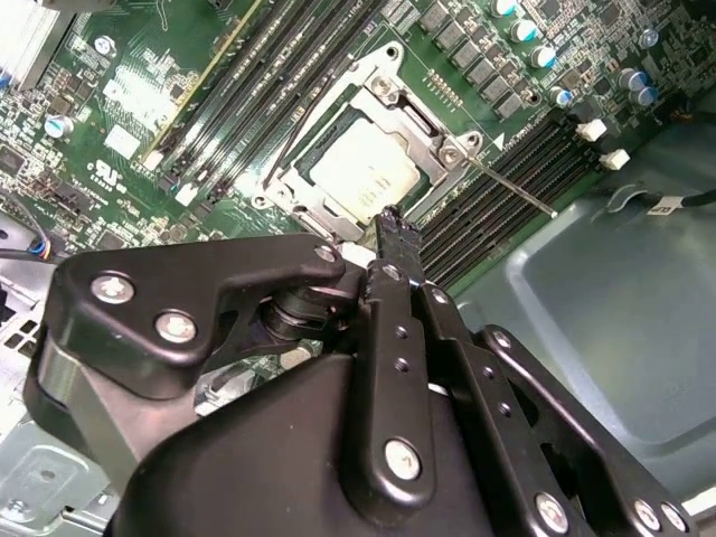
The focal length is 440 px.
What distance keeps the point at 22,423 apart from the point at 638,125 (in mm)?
312

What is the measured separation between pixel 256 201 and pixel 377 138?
7.0cm

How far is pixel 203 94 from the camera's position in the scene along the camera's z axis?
7.77 inches

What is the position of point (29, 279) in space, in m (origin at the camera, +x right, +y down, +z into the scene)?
(-0.196, 0.008, 0.263)

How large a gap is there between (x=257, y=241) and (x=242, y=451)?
0.055m

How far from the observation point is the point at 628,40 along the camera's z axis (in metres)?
0.193

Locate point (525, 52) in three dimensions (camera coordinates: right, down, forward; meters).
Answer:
(0.075, -0.095, 0.194)

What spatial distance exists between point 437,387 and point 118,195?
198 millimetres

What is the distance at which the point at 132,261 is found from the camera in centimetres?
7.9

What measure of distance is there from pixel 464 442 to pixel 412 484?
25 millimetres

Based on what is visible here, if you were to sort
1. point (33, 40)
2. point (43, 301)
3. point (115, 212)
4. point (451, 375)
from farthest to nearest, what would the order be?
point (43, 301)
point (115, 212)
point (33, 40)
point (451, 375)

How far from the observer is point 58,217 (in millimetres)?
229

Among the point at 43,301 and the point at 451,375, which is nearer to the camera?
the point at 451,375

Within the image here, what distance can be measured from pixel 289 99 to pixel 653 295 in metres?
0.172

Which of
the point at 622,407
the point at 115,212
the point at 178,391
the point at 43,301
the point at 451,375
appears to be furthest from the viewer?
the point at 43,301

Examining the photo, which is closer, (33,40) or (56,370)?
(56,370)

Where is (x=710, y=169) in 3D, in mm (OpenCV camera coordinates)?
(146, -40, 181)

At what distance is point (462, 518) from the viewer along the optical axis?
0.222 feet

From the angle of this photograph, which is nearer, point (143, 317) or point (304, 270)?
point (143, 317)

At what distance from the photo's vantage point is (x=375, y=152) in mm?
208

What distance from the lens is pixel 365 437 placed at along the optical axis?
0.216ft

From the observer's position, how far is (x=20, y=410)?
231 mm

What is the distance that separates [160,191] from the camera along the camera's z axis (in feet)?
0.732
